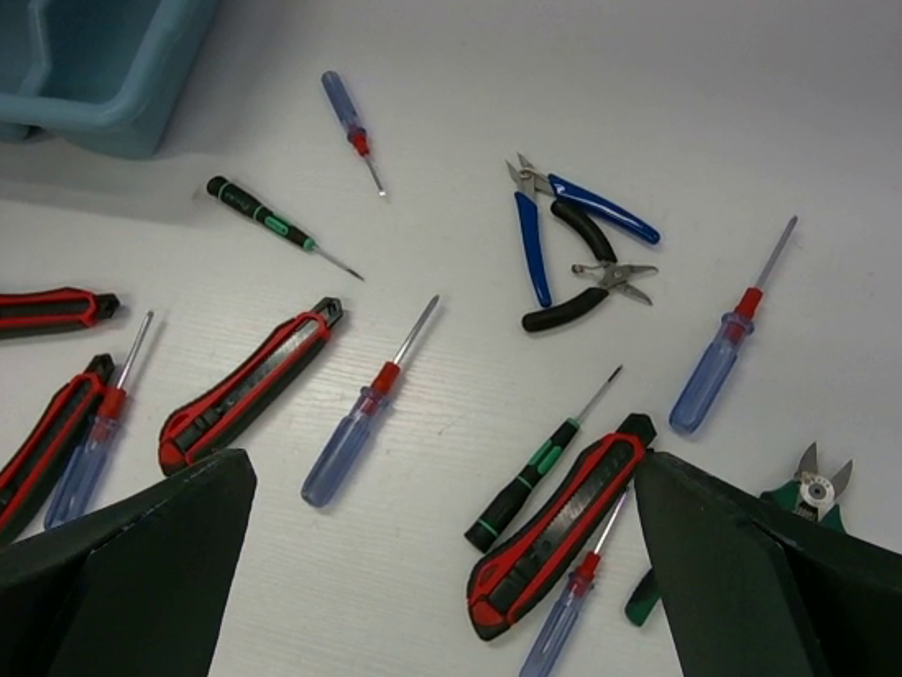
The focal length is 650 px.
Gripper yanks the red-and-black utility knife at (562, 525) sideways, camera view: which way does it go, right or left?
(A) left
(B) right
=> (A) left
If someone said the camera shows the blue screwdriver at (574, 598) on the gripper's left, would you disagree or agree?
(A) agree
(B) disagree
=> (B) disagree
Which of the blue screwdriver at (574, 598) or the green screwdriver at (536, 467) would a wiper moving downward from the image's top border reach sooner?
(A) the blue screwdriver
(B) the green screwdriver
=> (B) the green screwdriver
